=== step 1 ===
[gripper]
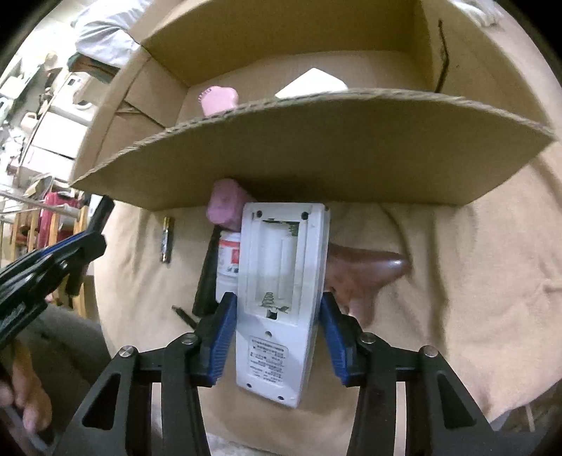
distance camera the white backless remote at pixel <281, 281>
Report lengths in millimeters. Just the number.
111

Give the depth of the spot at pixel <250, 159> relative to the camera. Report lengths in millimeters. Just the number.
82

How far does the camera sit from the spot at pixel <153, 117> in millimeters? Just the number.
178

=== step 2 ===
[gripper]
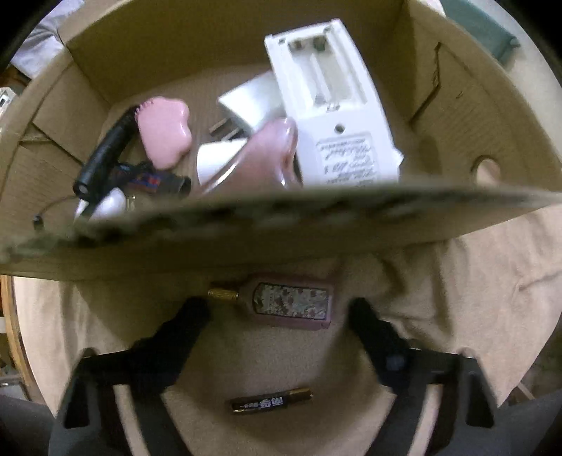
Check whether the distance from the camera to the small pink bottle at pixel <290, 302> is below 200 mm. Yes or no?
Yes.

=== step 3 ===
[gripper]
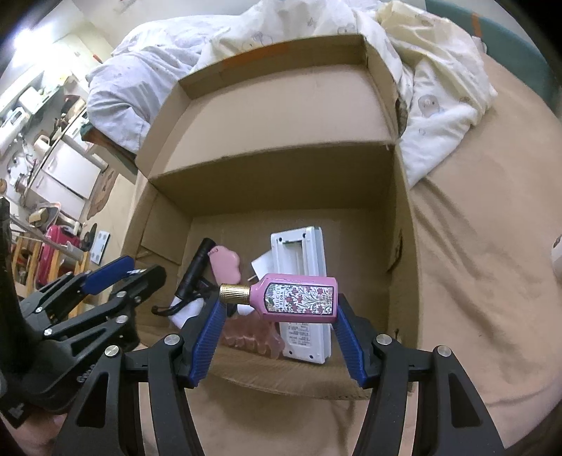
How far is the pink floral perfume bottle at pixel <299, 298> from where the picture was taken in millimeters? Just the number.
106

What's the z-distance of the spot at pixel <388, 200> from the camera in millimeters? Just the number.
194

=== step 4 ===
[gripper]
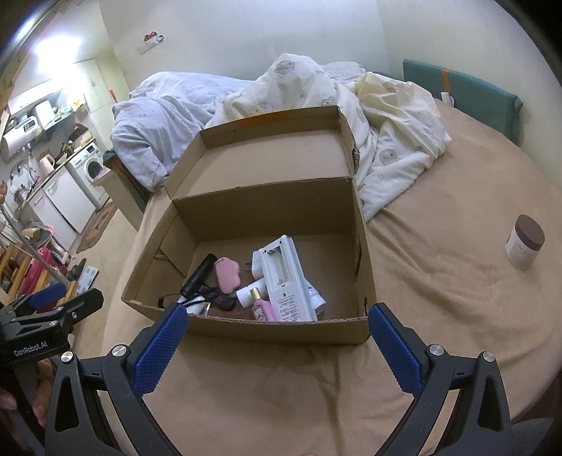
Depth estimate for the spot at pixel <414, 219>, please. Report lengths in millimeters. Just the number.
305

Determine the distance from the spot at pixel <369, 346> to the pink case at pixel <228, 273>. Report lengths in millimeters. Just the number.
214

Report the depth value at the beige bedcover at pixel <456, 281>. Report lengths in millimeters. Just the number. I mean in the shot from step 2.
105

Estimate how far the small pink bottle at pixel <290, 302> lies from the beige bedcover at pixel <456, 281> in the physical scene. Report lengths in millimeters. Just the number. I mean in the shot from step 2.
111

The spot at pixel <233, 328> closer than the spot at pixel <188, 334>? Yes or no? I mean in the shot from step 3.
No.

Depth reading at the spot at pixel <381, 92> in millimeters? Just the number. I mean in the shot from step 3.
164

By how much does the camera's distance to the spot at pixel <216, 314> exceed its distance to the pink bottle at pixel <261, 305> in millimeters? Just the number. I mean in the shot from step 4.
44

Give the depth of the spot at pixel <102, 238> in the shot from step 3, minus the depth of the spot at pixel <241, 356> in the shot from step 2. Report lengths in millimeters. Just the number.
1188

